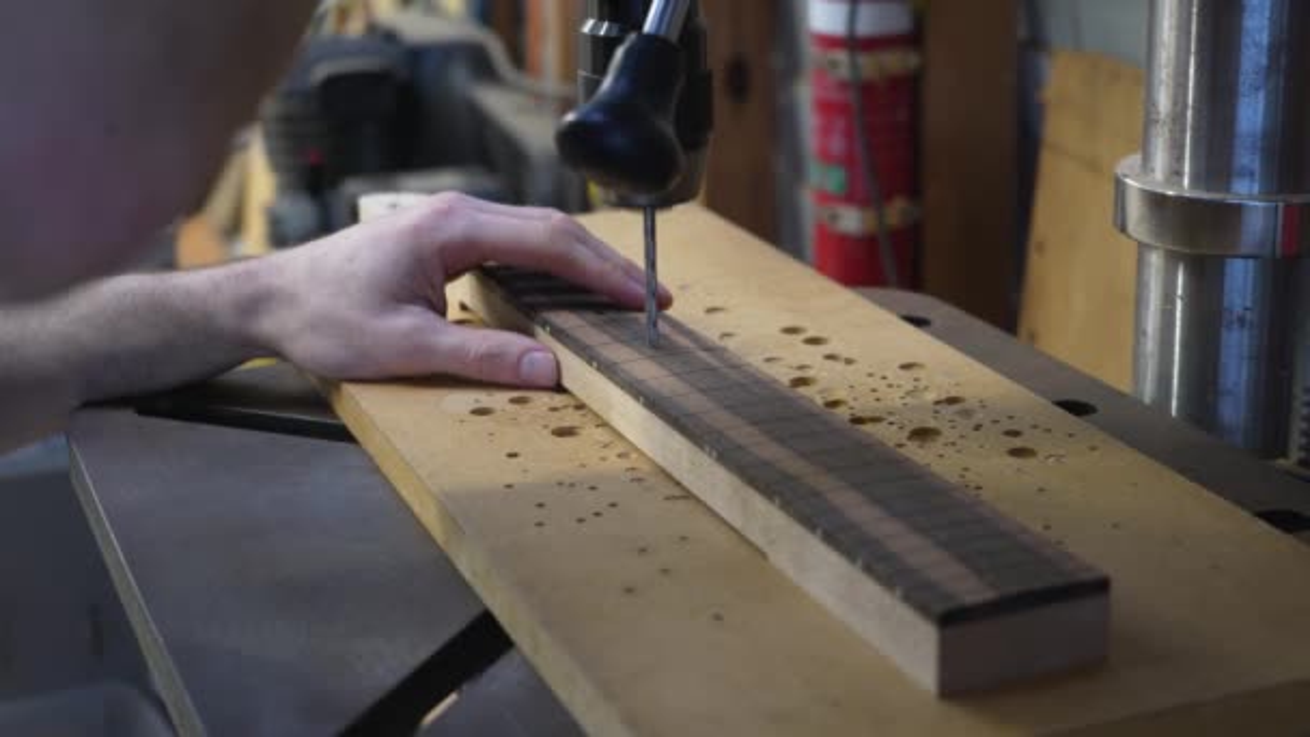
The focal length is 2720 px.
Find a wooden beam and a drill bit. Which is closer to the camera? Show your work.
Wooden beam: pixel (824, 496), depth ≈ 109.9 cm
Drill bit: pixel (651, 283), depth ≈ 126.1 cm
Depths: 109.9 < 126.1
Answer: wooden beam
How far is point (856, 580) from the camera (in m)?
1.06
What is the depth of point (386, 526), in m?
1.22
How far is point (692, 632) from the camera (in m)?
1.06
